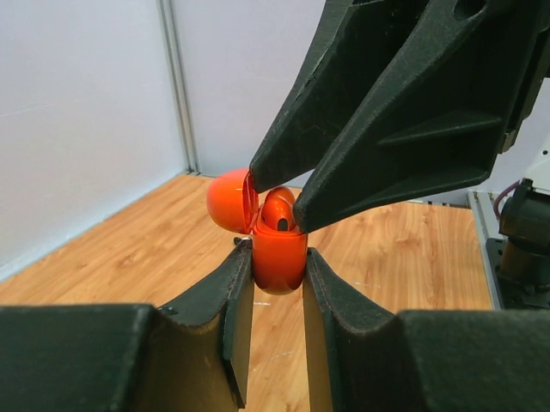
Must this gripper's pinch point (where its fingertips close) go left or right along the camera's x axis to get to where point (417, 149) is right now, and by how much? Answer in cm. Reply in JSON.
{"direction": "right", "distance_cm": 4.9}

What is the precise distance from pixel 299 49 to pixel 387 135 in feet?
2.370

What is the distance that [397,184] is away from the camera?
12.2 cm

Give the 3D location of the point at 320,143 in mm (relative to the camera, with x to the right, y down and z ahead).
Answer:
(17, -27, 141)

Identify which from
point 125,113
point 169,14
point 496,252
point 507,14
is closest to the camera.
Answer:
point 507,14

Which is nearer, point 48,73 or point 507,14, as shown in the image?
point 507,14

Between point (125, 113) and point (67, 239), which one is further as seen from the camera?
point (125, 113)

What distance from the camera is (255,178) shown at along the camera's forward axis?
132mm

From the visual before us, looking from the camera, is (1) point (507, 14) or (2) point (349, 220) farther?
(2) point (349, 220)

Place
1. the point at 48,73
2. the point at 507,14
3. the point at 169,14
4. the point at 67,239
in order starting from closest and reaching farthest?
the point at 507,14, the point at 48,73, the point at 67,239, the point at 169,14

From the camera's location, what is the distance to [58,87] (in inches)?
23.59

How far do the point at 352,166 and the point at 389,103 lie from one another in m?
0.021

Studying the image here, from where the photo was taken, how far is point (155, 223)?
0.677m

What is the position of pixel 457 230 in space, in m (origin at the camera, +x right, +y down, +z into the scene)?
(0.322, 0.039, 0.606)

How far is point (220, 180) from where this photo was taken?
0.121 meters

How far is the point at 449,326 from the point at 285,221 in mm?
88

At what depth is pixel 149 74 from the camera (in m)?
0.801

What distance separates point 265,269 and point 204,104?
0.860m

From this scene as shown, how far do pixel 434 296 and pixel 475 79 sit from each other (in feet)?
1.353

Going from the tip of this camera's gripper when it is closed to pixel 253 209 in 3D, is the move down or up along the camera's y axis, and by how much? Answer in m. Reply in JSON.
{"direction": "up", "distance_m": 0.018}

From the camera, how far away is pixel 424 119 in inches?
4.36

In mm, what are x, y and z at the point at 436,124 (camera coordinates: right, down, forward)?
(52, -28, 111)

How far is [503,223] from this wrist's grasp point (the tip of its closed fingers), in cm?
39.9

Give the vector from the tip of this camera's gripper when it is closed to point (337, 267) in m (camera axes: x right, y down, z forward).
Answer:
(0.090, 0.073, 0.379)

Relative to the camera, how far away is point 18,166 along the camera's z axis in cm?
55.7

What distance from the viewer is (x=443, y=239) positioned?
0.583 meters
